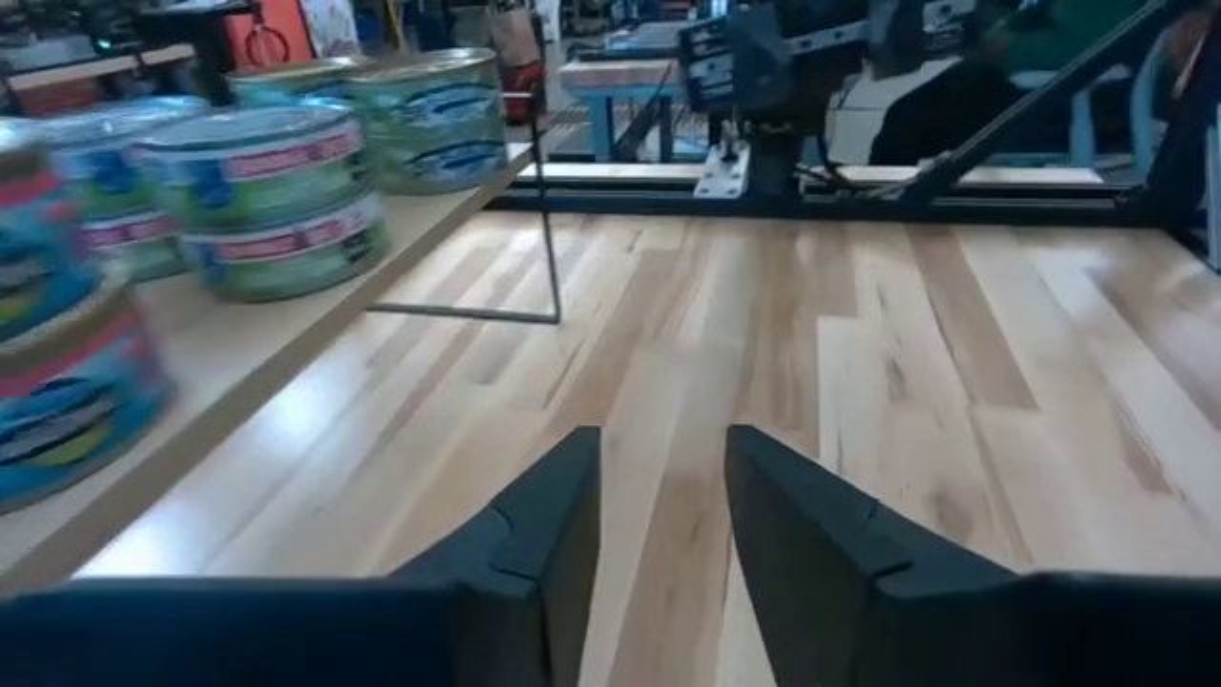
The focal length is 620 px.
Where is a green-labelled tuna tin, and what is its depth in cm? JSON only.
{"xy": [277, 260], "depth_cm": 24.3}
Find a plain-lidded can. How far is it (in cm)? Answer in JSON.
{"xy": [426, 98], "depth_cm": 33.3}
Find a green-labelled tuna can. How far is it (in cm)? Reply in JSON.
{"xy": [277, 84], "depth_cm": 34.9}
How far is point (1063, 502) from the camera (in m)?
0.318
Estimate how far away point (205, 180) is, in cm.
22.3
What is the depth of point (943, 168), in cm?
59.9
